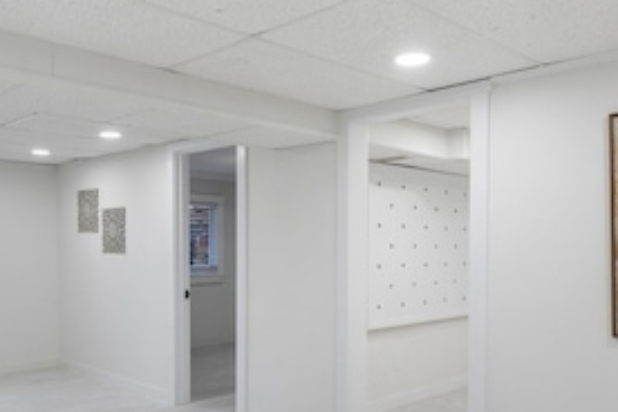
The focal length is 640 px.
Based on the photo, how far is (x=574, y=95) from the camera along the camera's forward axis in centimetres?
314

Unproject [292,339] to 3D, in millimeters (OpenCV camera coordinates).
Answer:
(-122, 936, 4395)

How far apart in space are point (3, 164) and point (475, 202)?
505cm

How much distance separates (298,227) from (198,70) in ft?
4.85

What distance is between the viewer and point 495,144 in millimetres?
3391

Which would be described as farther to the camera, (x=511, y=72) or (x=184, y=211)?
(x=184, y=211)

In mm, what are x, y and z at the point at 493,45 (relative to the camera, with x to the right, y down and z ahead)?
(792, -677, 2891)

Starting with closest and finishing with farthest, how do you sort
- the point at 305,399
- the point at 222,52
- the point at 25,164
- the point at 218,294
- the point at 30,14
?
1. the point at 30,14
2. the point at 222,52
3. the point at 305,399
4. the point at 25,164
5. the point at 218,294

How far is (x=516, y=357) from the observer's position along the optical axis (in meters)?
3.22

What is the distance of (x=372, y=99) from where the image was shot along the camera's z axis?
386 cm

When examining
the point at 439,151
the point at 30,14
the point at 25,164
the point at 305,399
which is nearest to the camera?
the point at 30,14

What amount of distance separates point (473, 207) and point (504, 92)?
596 millimetres

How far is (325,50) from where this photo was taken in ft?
9.59

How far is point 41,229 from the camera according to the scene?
6789mm

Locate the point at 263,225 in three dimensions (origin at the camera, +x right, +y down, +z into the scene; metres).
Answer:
(-0.34, 0.15, 4.66)

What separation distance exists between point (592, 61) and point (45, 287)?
575 cm

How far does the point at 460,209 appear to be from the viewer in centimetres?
622

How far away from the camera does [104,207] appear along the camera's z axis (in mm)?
6236

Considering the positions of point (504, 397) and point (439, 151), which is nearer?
point (504, 397)

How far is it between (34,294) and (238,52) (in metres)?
4.81

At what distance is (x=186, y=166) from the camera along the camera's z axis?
5.47m

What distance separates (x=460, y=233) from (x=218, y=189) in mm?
3947
